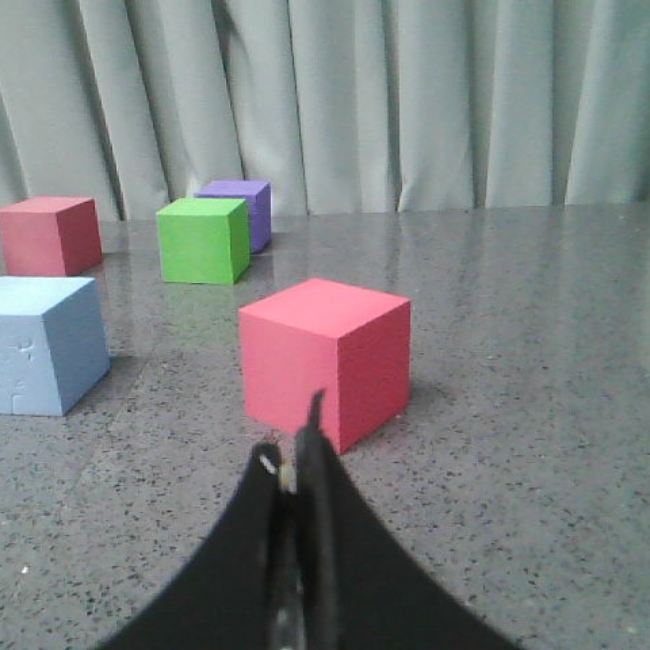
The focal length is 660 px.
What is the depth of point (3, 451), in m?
0.328
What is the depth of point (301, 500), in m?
0.095
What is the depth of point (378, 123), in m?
0.714
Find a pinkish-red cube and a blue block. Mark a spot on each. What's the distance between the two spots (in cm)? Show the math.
Pinkish-red cube: pixel (325, 359), depth ~ 29.1 cm
Blue block: pixel (26, 344), depth ~ 34.5 cm
Offset across the image ~ 15.2 cm
Depth offset = 34.5 - 29.1 = 5.4 cm
Straight-line distance = sqrt(offset across the image**2 + depth offset**2) = sqrt(15.2**2 + 5.4**2) = 16.1 cm
